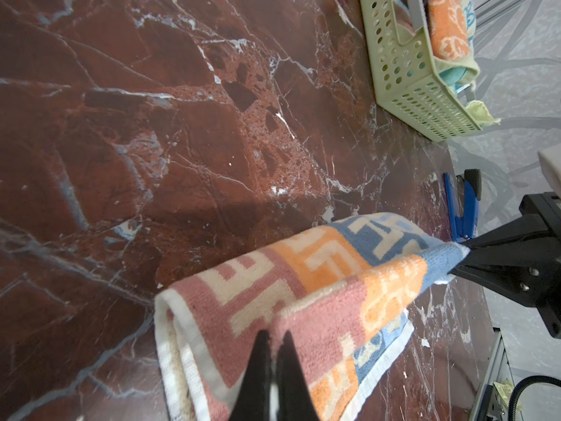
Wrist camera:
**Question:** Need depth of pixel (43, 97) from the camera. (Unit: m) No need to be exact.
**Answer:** 0.11

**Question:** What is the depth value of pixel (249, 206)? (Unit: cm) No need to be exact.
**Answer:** 18

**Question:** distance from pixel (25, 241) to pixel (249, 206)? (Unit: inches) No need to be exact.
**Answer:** 5

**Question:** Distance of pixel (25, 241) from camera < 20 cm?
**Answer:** Yes.

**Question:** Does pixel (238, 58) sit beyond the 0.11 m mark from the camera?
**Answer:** Yes.

